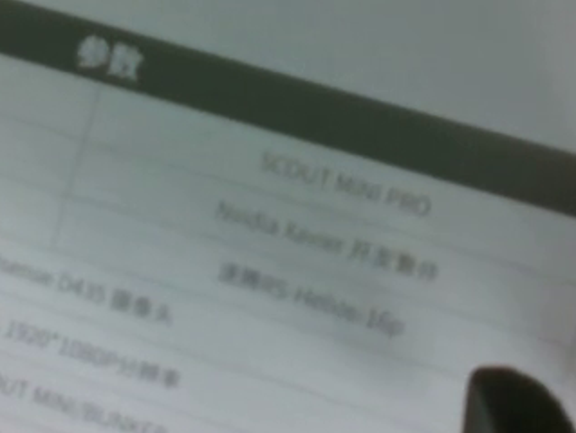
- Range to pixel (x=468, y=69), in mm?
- Around 142 mm
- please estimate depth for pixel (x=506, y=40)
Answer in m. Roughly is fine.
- Around 0.14 m
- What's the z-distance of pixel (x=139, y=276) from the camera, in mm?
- Around 144 mm
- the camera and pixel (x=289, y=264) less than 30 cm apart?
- Yes
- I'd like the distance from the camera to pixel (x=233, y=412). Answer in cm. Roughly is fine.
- Around 14 cm
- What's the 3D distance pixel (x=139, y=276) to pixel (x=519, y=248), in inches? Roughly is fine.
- Around 2 in
